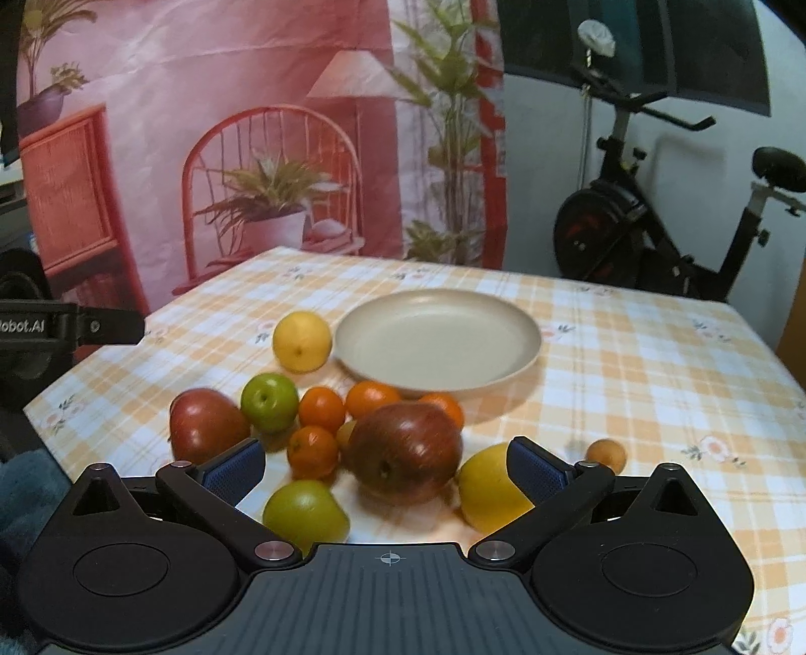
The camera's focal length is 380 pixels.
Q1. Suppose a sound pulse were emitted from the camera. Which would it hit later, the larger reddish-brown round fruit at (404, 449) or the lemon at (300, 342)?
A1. the lemon

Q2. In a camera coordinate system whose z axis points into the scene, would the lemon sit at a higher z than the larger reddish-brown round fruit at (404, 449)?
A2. yes

